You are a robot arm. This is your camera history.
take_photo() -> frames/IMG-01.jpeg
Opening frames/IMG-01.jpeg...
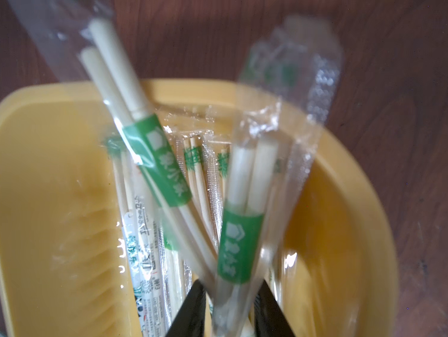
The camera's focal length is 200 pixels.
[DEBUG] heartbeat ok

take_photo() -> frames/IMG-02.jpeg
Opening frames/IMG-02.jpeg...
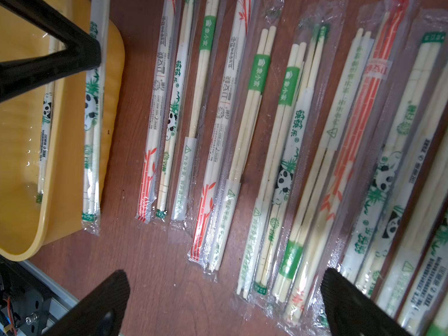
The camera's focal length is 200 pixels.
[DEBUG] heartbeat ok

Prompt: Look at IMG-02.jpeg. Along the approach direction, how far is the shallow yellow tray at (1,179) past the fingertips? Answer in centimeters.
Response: 14.9

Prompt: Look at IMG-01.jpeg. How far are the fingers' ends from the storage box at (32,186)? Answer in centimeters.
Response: 11.3

